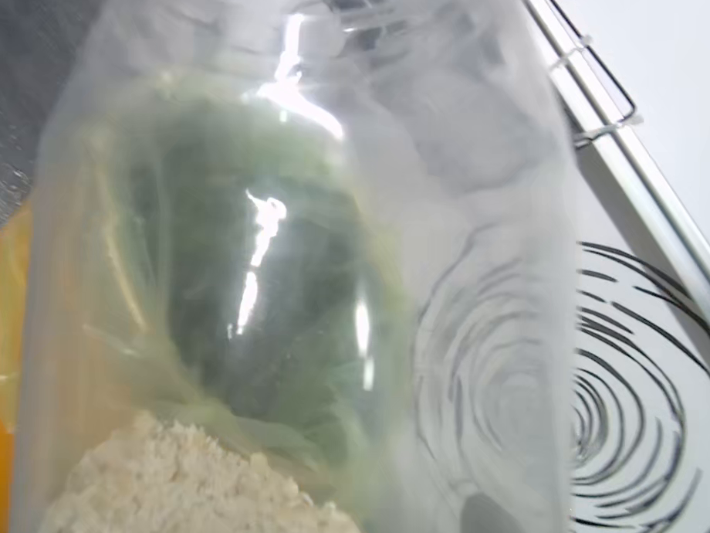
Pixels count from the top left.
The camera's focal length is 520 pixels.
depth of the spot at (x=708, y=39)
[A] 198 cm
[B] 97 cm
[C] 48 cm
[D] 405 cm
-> [C]
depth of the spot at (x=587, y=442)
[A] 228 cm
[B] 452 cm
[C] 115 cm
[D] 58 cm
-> [D]
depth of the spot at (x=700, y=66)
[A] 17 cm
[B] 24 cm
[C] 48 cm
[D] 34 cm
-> [C]
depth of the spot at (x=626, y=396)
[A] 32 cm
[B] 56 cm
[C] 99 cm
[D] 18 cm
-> [B]
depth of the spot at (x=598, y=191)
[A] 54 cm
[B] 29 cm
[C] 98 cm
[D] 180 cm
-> [A]
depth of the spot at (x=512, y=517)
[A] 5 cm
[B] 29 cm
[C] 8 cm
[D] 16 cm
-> [B]
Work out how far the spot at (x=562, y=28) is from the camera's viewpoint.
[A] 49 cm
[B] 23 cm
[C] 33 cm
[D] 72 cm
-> [A]
